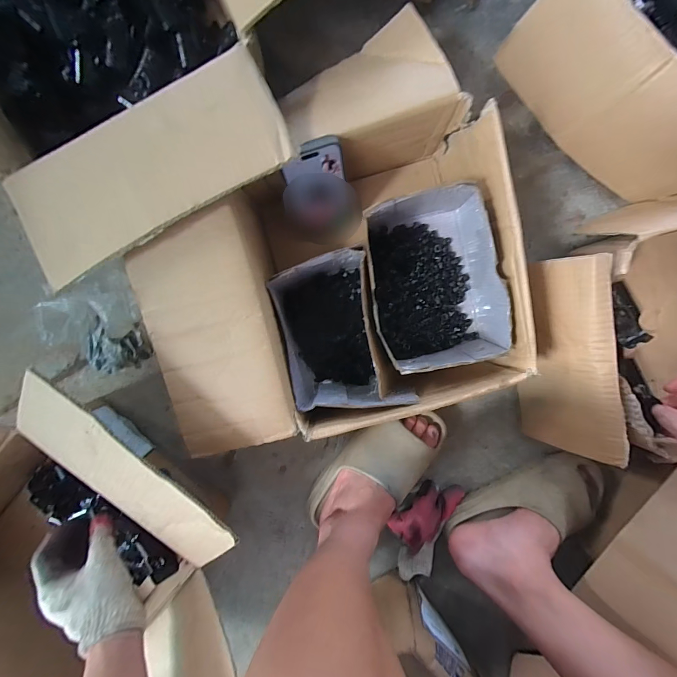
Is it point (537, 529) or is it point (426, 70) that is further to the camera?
point (537, 529)

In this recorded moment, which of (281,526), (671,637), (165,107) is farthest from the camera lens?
(281,526)

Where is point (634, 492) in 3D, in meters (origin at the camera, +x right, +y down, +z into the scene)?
(0.462, 0.241, 0.530)

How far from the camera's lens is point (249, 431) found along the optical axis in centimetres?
40.2

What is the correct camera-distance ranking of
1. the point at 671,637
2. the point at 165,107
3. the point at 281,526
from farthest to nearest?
the point at 281,526 → the point at 671,637 → the point at 165,107

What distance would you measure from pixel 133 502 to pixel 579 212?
0.711 meters

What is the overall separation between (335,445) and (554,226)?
1.561ft

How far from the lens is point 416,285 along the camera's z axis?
0.479 metres

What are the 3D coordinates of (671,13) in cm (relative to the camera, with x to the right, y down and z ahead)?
(36.7, -35.9, 37.6)

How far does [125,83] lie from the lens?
415 mm

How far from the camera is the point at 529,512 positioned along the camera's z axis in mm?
479

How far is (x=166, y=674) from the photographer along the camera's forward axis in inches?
15.77

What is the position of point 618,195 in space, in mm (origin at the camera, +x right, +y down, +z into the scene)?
(406, -207, 494)

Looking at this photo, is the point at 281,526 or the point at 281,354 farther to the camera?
the point at 281,526

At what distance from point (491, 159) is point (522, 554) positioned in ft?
1.610

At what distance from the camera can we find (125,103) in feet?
1.373

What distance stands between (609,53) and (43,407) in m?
0.736

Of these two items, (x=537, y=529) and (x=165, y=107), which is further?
(x=537, y=529)

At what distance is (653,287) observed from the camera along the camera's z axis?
0.437 m

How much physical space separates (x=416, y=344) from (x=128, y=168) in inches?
15.55

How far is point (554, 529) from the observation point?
45.9 cm

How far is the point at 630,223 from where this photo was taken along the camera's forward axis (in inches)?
16.90

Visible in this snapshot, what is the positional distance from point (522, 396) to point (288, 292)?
0.382 metres
